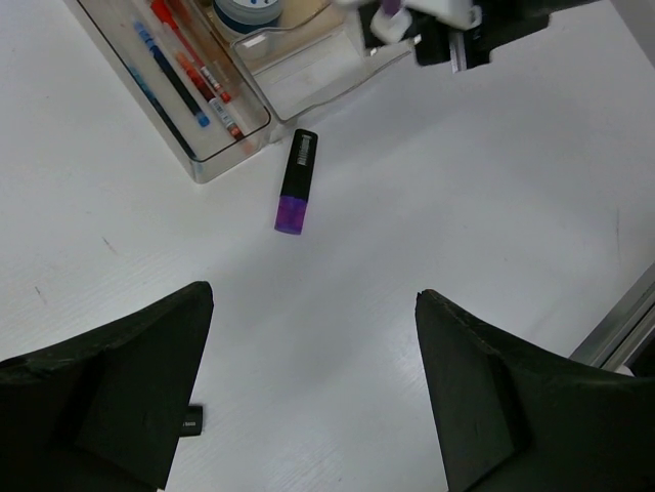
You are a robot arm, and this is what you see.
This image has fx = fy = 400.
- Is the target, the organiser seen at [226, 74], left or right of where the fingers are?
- Left.
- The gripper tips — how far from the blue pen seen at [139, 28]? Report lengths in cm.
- 36 cm.
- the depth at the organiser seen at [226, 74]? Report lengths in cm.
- 37 cm.
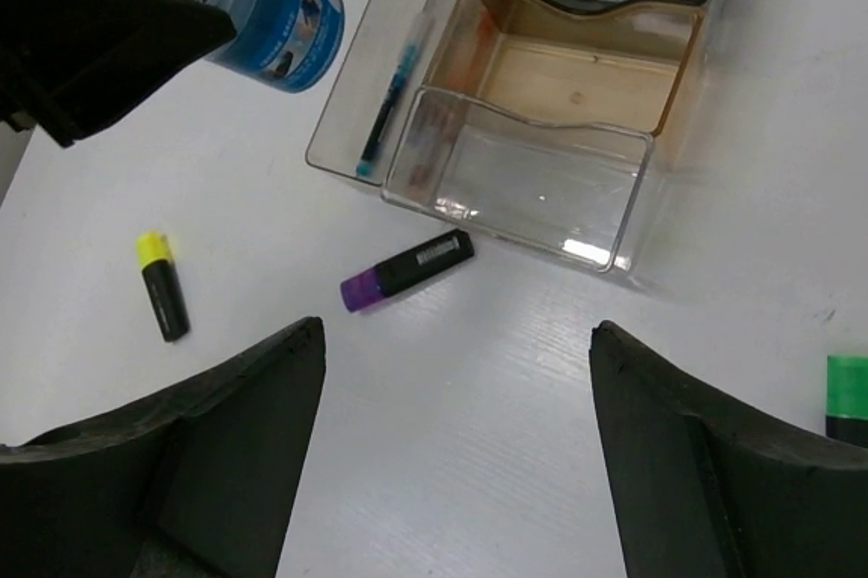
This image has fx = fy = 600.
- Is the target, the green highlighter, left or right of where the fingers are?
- Right.
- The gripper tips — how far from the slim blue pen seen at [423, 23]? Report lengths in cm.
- 40 cm.
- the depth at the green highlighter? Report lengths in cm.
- 31 cm.
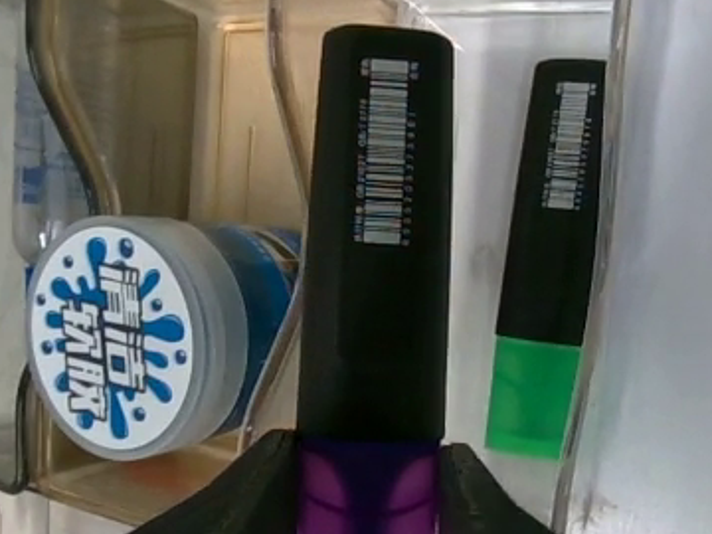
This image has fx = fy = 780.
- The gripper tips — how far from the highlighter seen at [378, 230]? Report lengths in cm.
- 4 cm.
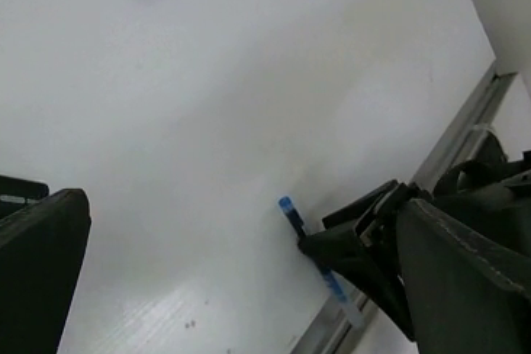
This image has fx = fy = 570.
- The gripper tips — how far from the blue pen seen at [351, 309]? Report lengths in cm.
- 40 cm.
